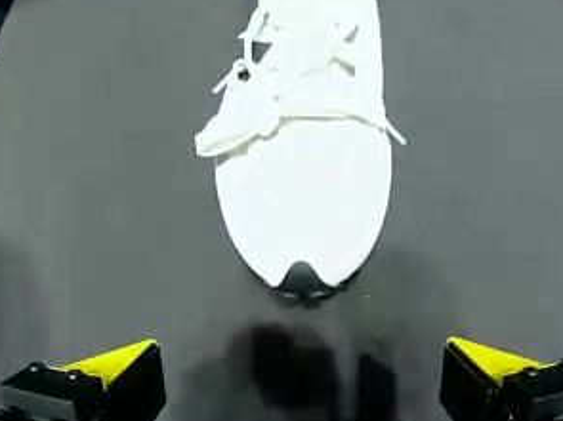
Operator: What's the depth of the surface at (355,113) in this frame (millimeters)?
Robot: 189 millimeters
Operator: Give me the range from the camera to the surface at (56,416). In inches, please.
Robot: 2.6 inches
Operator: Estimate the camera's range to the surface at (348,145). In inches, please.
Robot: 7.5 inches
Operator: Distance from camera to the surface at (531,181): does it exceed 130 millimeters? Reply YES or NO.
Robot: YES
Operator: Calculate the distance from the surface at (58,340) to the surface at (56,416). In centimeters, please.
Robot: 21.6 centimeters
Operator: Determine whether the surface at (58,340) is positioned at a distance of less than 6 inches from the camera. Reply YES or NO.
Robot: NO
